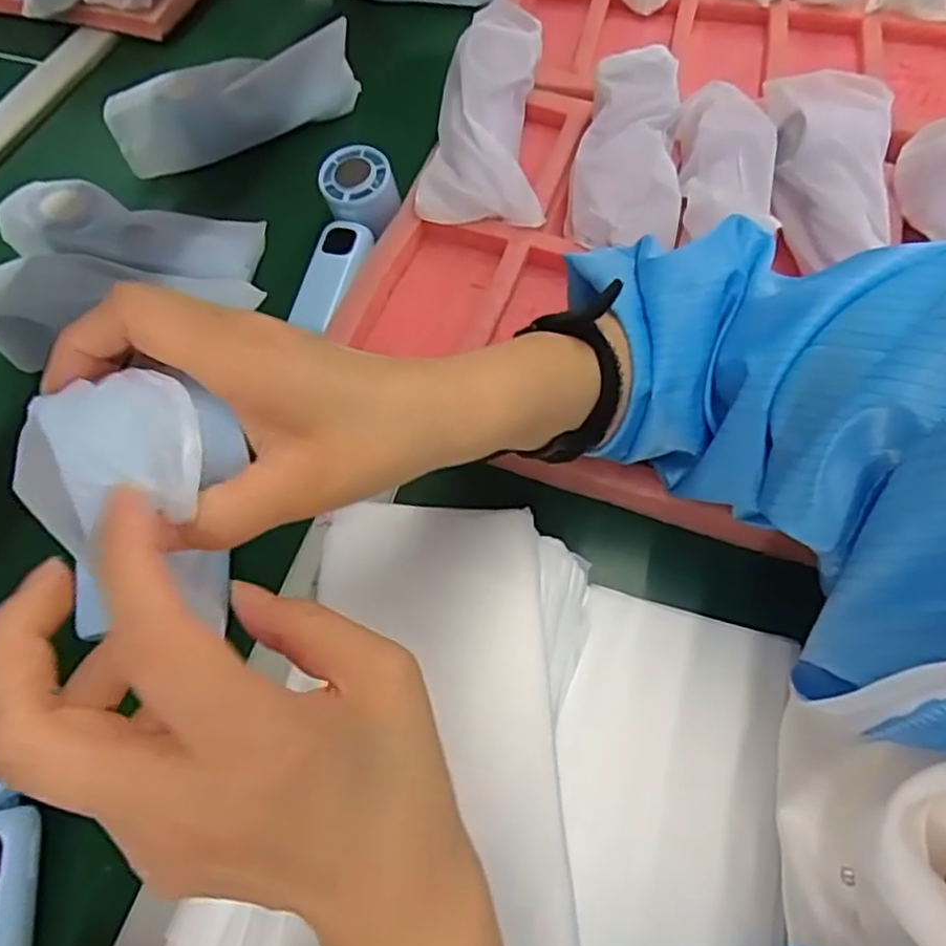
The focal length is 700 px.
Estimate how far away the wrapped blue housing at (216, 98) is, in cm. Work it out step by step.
Endpoints: (115, 143), (349, 65)
Real size ≈ 20.9 cm
Size in pixels = sqrt((349 - 115)^2 + (143 - 65)^2) = 247 px
Distance = focal length * real size / size in pixels = 700 * 20.9 / 247 = 59.2 cm
